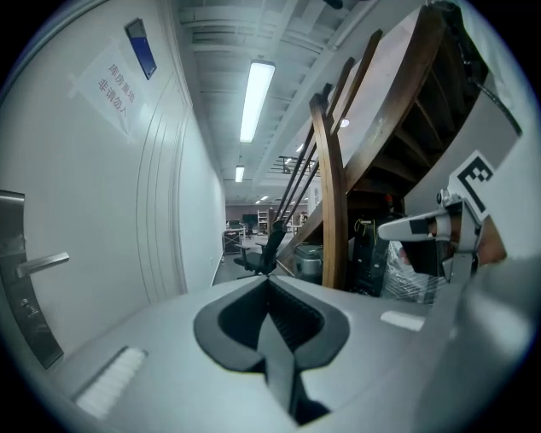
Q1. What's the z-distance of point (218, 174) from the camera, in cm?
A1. 266.2 centimeters

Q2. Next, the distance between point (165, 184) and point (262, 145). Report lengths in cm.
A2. 207.9 centimeters

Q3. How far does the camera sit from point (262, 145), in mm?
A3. 2257 millimeters

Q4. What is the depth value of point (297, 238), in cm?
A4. 179.7 centimeters

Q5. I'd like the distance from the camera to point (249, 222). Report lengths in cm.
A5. 389.1 centimeters

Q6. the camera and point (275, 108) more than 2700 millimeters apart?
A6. nope

